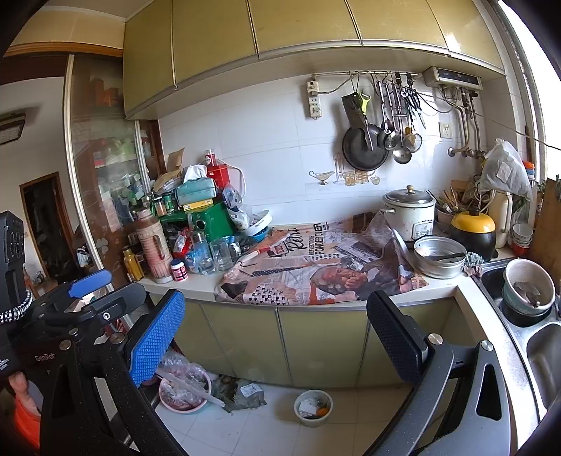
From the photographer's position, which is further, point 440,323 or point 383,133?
point 383,133

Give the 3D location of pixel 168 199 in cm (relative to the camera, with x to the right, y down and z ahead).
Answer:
(-54.3, -16.5, 99.5)

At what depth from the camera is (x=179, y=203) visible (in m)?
0.978

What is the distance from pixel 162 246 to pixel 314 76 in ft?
3.417

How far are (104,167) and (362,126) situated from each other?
1.285m

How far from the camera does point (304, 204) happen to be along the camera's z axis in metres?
1.123

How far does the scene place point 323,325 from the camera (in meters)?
0.704

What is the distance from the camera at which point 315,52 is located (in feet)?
1.903

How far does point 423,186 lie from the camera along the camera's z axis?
920 millimetres

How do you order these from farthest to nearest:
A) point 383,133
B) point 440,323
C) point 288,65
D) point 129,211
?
point 129,211, point 383,133, point 288,65, point 440,323

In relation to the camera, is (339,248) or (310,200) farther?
(310,200)

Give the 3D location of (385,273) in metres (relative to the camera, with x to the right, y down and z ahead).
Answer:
(0.394, 0.148, 0.677)

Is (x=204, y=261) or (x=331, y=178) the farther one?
(x=331, y=178)

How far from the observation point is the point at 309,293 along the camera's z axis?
0.663 metres

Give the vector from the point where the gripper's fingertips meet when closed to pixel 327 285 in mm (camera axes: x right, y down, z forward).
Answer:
(178, 145, 560)

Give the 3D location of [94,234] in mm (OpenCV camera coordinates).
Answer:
(-873, 16, 769)

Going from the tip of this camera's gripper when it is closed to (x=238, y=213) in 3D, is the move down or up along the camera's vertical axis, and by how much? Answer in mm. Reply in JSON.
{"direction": "up", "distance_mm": 122}

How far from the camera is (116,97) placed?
0.788 m

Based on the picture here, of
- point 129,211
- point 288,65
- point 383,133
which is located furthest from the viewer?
point 129,211

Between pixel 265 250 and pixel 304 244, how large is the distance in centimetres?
19.1

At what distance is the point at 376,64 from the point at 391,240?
78.8 cm

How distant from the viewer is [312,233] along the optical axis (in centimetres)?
112.2

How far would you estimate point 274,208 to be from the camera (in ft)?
3.832

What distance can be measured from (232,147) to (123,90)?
2.482ft

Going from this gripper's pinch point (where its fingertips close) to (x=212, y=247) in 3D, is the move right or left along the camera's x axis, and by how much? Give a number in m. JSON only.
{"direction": "left", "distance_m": 0.256}

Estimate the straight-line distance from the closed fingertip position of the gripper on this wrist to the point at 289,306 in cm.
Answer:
59.0

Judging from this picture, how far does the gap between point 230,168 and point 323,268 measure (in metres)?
0.737
